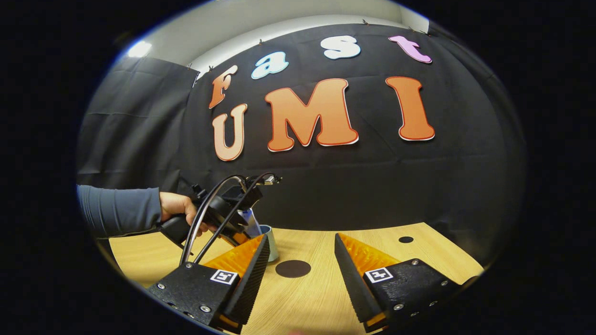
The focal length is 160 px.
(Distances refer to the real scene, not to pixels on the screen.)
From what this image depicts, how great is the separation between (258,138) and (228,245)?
51.9cm

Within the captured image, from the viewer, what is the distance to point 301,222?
2.037 ft

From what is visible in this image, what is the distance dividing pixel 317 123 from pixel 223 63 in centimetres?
98.9

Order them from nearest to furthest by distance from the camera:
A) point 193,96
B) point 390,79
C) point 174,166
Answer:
point 390,79 < point 174,166 < point 193,96

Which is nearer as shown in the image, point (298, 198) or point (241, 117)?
point (298, 198)

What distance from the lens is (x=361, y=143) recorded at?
488mm

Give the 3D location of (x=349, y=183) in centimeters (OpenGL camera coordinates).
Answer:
(18.6, -6.7, -52.8)

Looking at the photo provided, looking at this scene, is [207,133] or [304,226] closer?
[304,226]

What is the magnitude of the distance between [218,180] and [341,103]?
768mm

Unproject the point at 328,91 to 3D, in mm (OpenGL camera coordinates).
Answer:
(115, 328, -507)

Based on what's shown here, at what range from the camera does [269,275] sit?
0.290 m

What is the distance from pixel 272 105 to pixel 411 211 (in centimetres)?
75.4

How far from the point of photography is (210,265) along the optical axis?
0.250 ft

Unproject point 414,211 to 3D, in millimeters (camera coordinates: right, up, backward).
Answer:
(450, -188, -440)

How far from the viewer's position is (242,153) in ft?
2.299

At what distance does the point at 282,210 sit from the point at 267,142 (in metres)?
0.338

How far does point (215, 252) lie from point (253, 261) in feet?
1.524

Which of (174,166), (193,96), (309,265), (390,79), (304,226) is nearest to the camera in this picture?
(309,265)

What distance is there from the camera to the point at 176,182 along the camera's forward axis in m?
0.747

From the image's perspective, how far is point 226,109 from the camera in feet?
2.429

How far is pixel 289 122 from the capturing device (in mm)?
580

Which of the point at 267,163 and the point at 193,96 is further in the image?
the point at 193,96

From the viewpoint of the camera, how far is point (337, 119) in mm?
505
